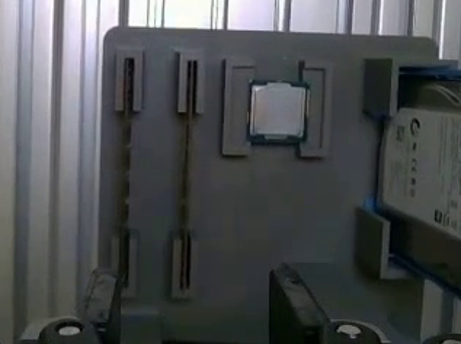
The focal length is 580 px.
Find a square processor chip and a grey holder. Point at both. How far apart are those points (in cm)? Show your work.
Square processor chip: pixel (277, 113), depth ≈ 34.0 cm
Grey holder: pixel (255, 216), depth ≈ 35.6 cm
Difference across the image ≈ 6.5 cm
Depth difference = 35.6 - 34.0 = 1.6 cm
Straight-line distance = sqrt(difference across the image^2 + depth difference^2) = sqrt(6.5^2 + 1.6^2) = 6.7 cm
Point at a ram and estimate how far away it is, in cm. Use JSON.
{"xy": [185, 176], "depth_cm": 35.0}
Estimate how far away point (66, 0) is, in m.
0.35
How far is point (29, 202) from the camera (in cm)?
35.8
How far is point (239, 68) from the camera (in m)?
0.34
